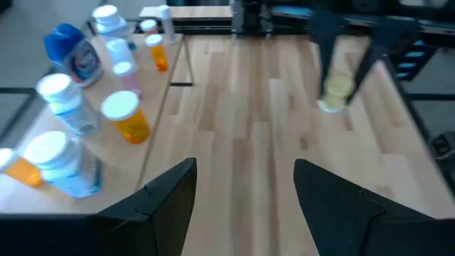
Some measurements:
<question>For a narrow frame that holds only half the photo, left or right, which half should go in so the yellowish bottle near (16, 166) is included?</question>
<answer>left</answer>
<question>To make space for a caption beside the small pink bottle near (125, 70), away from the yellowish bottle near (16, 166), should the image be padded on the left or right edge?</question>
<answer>right</answer>
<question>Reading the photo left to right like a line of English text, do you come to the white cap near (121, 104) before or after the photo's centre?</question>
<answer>before</answer>
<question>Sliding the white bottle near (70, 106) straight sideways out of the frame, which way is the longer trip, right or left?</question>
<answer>right</answer>
